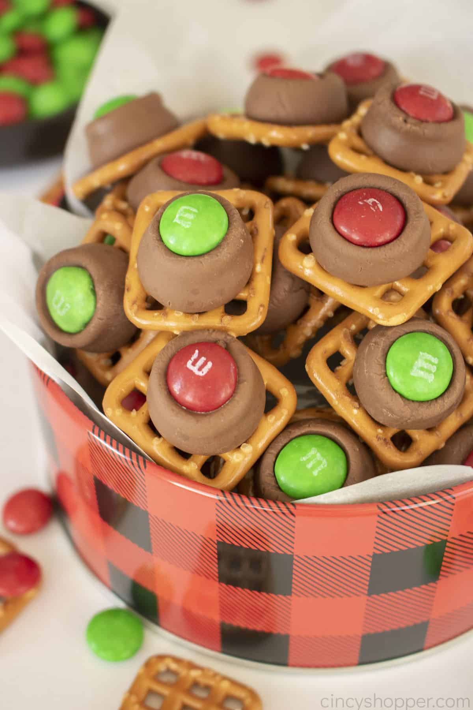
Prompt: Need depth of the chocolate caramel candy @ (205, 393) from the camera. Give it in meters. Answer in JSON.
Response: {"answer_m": 0.215}

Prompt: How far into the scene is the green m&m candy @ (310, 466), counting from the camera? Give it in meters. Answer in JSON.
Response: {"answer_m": 0.221}

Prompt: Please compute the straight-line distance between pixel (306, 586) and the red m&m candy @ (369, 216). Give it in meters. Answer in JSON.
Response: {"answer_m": 0.069}

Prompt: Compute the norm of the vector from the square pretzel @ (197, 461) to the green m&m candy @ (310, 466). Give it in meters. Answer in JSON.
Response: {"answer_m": 0.021}

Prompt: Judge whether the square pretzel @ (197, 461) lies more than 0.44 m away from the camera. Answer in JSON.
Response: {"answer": false}

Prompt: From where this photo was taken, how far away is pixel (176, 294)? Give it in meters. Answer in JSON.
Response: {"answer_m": 0.219}

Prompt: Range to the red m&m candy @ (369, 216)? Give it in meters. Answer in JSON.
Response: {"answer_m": 0.218}

